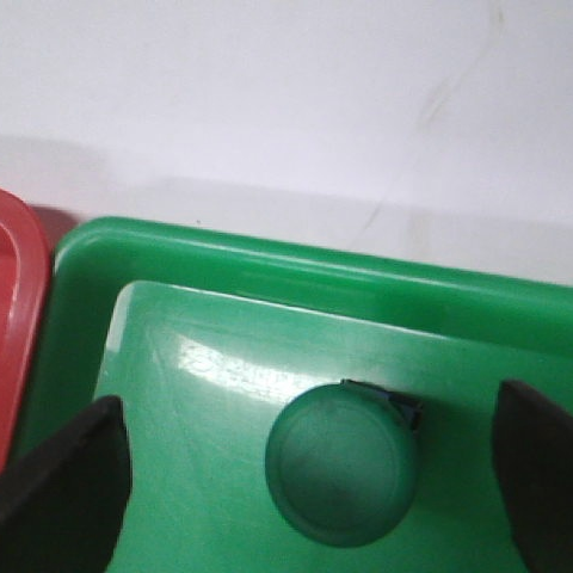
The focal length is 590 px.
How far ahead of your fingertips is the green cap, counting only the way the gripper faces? 21mm
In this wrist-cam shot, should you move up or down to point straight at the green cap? down
